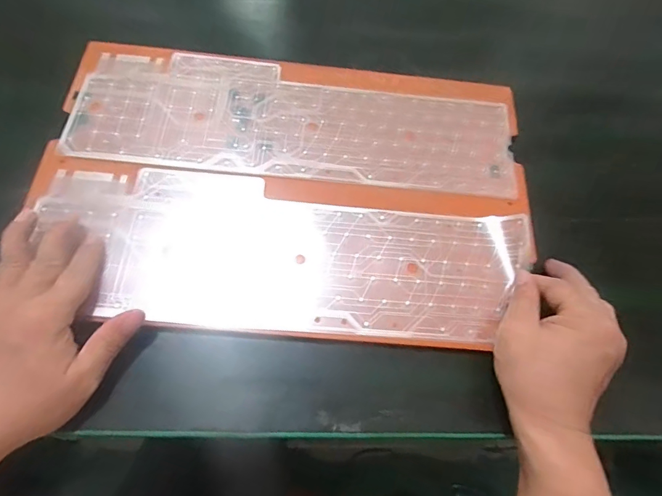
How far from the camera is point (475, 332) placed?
330 mm

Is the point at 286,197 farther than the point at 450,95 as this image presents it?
No

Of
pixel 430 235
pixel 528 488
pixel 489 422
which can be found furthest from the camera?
pixel 430 235

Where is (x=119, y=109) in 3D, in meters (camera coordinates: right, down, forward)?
(-0.193, -0.127, 0.379)

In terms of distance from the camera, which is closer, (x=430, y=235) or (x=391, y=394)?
(x=391, y=394)

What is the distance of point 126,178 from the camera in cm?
35.2

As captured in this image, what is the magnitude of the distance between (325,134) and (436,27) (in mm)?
298

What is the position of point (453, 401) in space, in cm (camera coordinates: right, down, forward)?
(9.4, 11.8, 31.9)

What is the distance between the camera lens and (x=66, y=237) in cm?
31.7

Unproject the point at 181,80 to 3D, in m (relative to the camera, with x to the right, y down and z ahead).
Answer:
(-0.143, -0.161, 0.399)

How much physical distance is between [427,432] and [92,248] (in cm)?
29.2

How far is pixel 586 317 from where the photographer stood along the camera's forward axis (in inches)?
10.86

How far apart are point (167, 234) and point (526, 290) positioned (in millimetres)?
288

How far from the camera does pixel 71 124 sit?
372 millimetres

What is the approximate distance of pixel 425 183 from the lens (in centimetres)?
37.8

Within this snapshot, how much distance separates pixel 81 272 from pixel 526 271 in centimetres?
34.2

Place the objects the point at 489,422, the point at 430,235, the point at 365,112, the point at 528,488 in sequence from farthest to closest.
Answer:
the point at 365,112 > the point at 430,235 > the point at 489,422 > the point at 528,488

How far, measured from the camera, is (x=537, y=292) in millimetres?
317

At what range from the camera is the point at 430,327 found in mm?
328

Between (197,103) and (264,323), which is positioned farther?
(197,103)

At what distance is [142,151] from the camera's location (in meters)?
0.363

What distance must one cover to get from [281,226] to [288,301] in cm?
6.4

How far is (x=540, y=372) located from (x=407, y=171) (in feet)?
0.650
